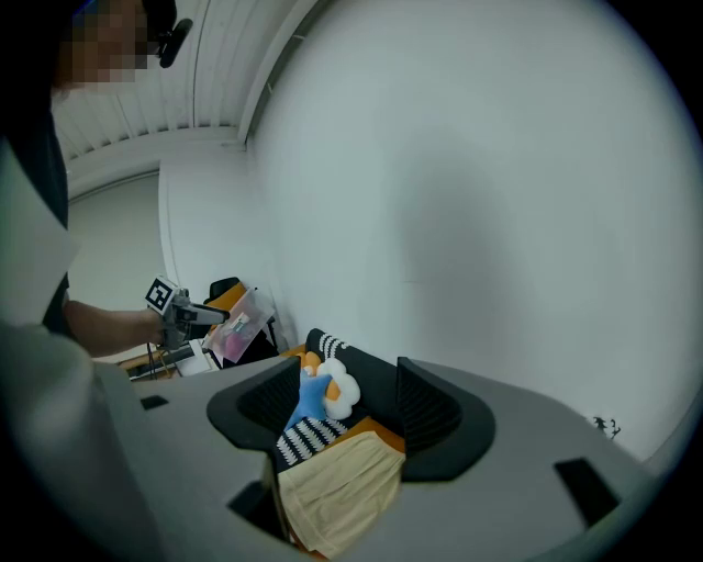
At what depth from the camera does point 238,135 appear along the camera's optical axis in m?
1.438

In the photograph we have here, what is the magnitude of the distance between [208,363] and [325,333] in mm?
1531

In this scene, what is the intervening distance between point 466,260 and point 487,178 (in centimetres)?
20.8

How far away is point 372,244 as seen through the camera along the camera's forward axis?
61.0cm

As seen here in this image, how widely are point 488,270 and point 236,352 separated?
164.6 centimetres

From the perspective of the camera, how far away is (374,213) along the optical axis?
572 millimetres

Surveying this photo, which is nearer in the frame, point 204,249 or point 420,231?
point 420,231

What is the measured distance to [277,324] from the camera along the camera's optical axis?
173.7 centimetres

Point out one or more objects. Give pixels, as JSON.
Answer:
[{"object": "shorts", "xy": [335, 489]}]

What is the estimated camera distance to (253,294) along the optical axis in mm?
1306

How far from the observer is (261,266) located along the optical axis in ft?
5.725

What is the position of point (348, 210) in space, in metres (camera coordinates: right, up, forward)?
(-0.009, 0.269, 0.668)

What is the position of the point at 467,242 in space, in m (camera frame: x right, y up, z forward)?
(0.293, 0.082, 0.364)

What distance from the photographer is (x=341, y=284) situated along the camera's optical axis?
81.9 cm

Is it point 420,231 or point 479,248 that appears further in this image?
point 420,231

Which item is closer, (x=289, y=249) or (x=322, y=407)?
(x=322, y=407)

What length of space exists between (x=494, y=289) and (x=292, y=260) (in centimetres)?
121.7

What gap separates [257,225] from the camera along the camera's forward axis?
1.739 meters
